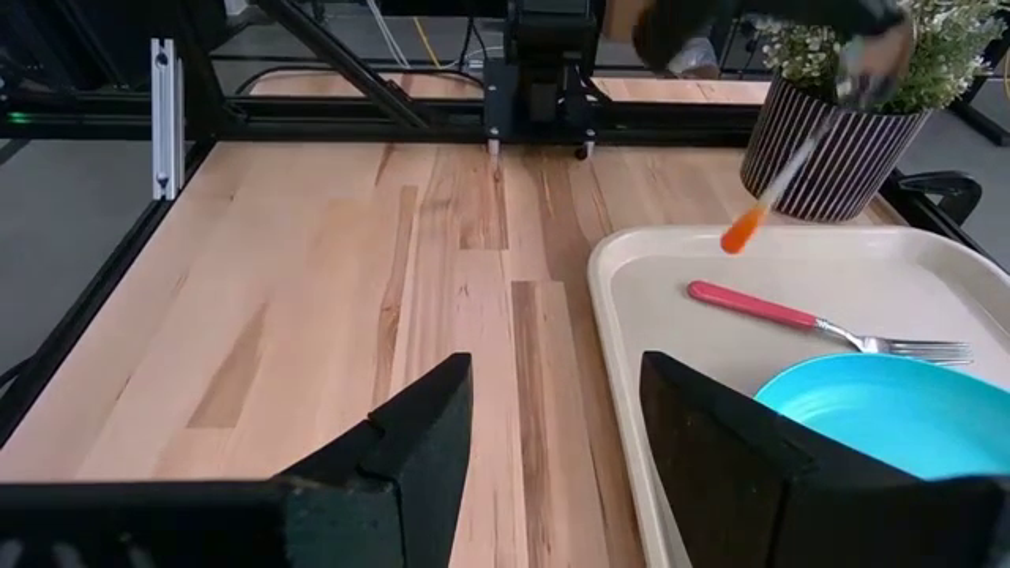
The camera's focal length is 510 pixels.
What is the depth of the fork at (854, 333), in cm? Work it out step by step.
Actual span ~ 21.3 cm
Edge pixels: (688, 294), (970, 361)
Span in the image = sqrt((970 - 688)**2 + (361 - 294)**2) = 290 px
Distance = focal length * actual span / span in the image = 510 * 21.3 / 290 = 37.5 cm
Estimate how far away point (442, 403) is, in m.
0.080
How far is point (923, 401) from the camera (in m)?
0.336
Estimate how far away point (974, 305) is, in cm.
42.1
